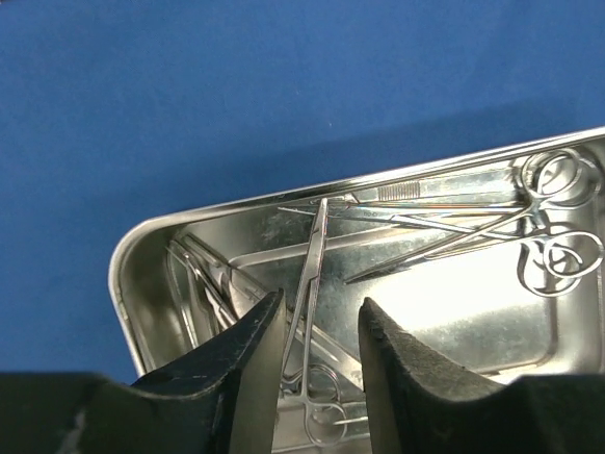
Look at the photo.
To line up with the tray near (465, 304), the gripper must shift right.
